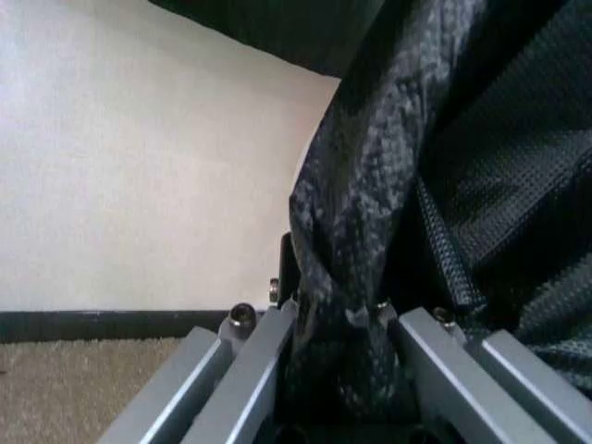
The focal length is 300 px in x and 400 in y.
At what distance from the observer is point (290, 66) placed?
0.288m

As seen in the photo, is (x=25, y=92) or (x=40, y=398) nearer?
(x=25, y=92)

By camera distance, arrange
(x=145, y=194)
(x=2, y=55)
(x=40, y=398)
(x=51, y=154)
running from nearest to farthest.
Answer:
(x=2, y=55) → (x=51, y=154) → (x=145, y=194) → (x=40, y=398)

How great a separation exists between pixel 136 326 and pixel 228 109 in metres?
0.320

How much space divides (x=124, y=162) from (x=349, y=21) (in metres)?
0.237

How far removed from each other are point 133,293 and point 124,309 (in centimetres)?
3.4

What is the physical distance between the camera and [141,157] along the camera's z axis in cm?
30.2

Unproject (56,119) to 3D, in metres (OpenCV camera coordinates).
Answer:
(-0.209, -0.069, 0.257)

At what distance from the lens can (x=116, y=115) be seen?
0.269 meters

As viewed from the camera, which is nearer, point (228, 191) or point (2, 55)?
point (2, 55)

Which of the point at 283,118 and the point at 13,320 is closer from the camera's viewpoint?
the point at 283,118

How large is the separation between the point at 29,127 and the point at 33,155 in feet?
0.080

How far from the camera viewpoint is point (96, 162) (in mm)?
291

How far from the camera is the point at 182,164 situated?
320 millimetres

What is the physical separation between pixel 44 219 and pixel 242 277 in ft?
0.827

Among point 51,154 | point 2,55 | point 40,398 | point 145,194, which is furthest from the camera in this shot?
point 40,398

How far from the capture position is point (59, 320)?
1.339 ft

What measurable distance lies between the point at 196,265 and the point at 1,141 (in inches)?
8.98

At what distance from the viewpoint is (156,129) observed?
0.288 metres

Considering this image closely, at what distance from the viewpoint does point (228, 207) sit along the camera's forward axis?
1.235ft

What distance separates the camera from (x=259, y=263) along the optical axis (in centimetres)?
46.2

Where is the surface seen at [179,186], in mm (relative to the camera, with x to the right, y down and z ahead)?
(-131, -32, 337)

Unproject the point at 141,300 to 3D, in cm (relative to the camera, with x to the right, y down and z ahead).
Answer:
(-22.7, 8.4, 43.8)
